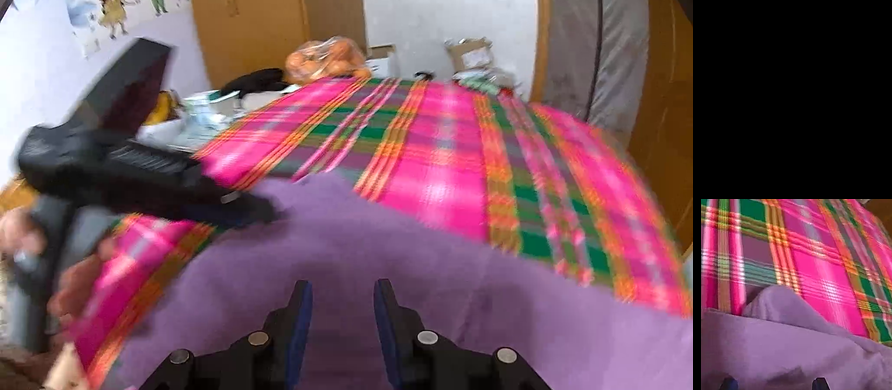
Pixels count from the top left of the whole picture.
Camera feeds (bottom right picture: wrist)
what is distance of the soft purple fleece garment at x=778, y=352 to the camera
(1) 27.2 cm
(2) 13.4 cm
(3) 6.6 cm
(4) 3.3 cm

2

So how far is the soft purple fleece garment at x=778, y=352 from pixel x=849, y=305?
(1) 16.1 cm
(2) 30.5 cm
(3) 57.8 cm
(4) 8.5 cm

1

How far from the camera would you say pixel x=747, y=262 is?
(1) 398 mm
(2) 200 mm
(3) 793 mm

2

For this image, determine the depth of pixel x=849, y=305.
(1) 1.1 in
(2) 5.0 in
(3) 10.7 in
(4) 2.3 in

3

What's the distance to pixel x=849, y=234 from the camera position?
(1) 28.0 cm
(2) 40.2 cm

2

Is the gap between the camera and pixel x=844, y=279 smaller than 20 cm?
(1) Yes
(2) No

2

